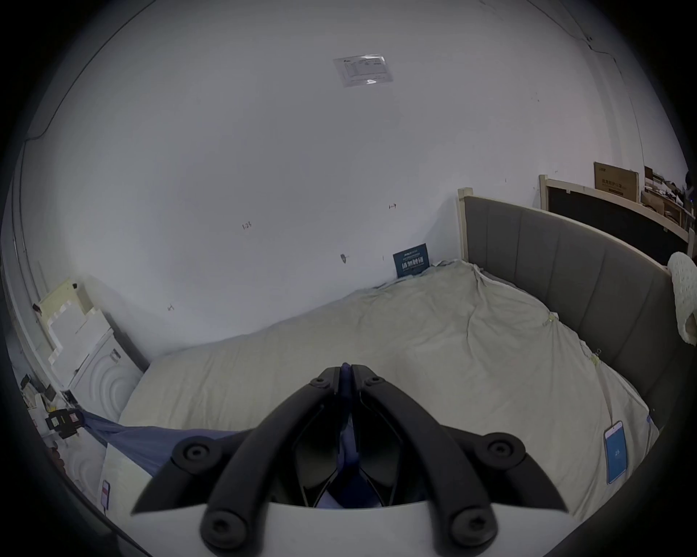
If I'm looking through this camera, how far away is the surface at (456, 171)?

I'd estimate 80.6 cm.

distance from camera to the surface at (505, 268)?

That's 62.0 cm.

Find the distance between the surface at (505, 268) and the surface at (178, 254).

Estimated: 137.8 cm.

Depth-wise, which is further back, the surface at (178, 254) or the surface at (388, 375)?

The surface at (178, 254) is deeper.

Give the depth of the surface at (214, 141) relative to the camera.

Its depth is about 58.9 cm.

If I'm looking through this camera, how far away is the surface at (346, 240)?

Estimated at 86.8 cm.

